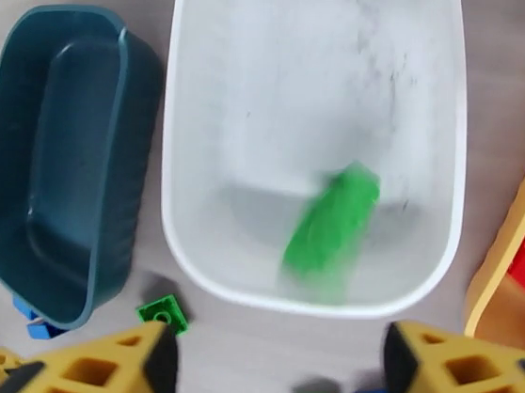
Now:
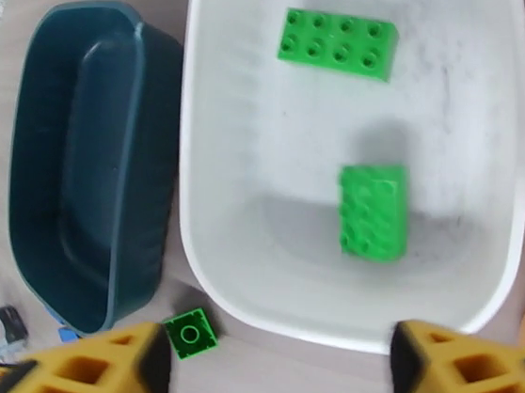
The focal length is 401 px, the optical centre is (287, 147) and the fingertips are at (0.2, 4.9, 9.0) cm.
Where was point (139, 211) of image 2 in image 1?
[117, 203]
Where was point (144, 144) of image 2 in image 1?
[123, 141]
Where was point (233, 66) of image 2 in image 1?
[208, 70]
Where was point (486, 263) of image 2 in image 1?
[430, 241]
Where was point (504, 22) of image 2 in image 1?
[446, 38]
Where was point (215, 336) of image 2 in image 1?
[186, 321]
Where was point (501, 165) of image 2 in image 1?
[441, 158]
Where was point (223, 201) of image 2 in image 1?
[198, 192]
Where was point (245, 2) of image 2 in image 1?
[220, 13]
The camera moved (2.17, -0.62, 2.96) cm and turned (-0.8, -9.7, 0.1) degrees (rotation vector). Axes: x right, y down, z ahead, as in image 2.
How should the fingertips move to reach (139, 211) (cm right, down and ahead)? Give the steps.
Same point in image 1: (117, 203)
Lens distortion: too large to triangulate
Estimated depth ≈ 23.6 cm
Right of the camera ≈ -9.3 cm
Down from the camera ≈ 4.0 cm
From the fingertips = (right, down, depth) − fingertips = (-9.3, 4.0, 23.6) − (0.2, 4.9, 9.0) = (-9.5, -0.9, 14.6) cm
If I closed now, would that point be between the fingertips? no
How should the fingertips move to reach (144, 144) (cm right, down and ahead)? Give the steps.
Same point in image 1: (123, 141)
Lens distortion: too large to triangulate
Estimated depth ≈ 22.8 cm
Right of the camera ≈ -8.6 cm
Down from the camera ≈ -0.2 cm
From the fingertips = (right, down, depth) − fingertips = (-8.6, -0.2, 22.8) − (0.2, 4.9, 9.0) = (-8.8, -5.1, 13.8) cm
If I closed now, would that point be between the fingertips? no
